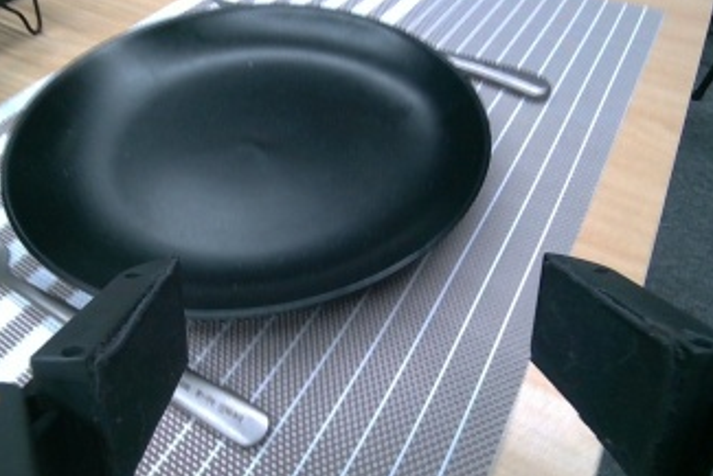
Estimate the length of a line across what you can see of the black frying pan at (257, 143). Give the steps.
Actual size: about 19.5 cm
Opposite edges: (5, 161), (488, 161)
Apparent size = 488 - 5 = 483 px
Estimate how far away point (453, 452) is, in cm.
14.9
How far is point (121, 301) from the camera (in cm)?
7.7
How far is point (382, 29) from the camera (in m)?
0.262
